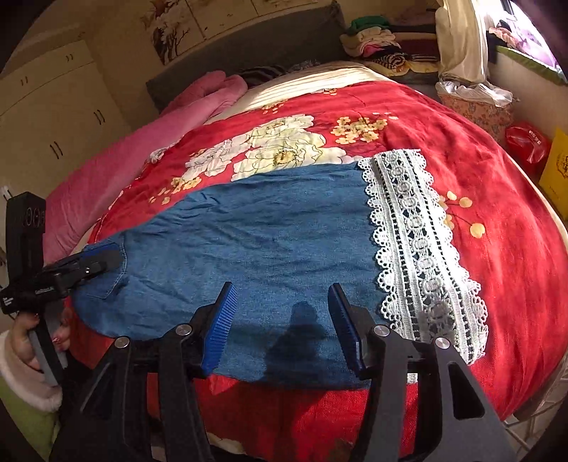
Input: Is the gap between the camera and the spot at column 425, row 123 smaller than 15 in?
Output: Yes.
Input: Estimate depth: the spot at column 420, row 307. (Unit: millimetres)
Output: ~111 mm.
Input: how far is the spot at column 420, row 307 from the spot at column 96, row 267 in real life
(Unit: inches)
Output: ~10.0 in.
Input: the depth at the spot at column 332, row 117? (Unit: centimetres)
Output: ~36.4 cm.
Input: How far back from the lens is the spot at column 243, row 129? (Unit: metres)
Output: ~0.513 m.
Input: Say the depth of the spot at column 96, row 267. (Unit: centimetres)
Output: ~13.9 cm.
